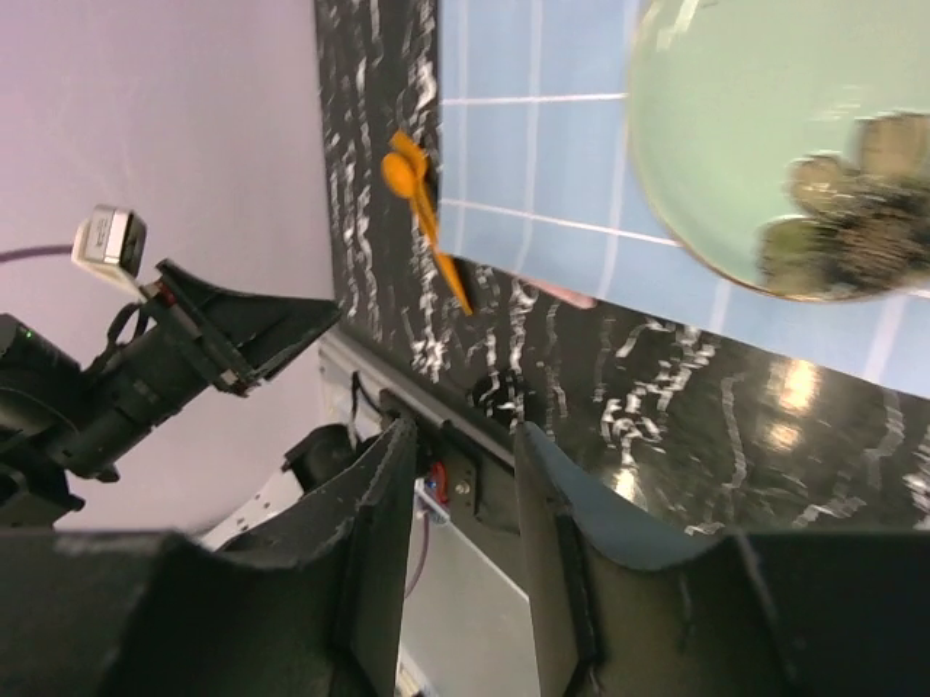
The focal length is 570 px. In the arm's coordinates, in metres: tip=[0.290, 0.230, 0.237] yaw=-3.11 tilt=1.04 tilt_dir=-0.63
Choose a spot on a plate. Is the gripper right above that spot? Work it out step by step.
Plate: pixel (779, 122)
Going straight down, the gripper lands at: (835, 308)
Gap right in the image ~ -0.035 m
Gap up in the image ~ 0.086 m
Image right, in the arm's axes = (cos(yaw), sin(yaw)) = (cos(-3.11), sin(-3.11)) = (-1.000, -0.032)
Image up, in the arm's axes = (-sin(yaw), cos(yaw)) = (0.032, -1.000)
Move = gap right * image right + gap up * image up = -0.035 * (-1.000, -0.032) + 0.086 * (0.032, -1.000) = (0.038, -0.085) m
New position = tip + move = (0.290, 0.230) + (0.038, -0.085) = (0.328, 0.145) m
Length of the move = sqrt(0.038**2 + (-0.085)**2) = 0.093 m
Lined up (within 0.02 m)? 0.093 >= 0.02, so no
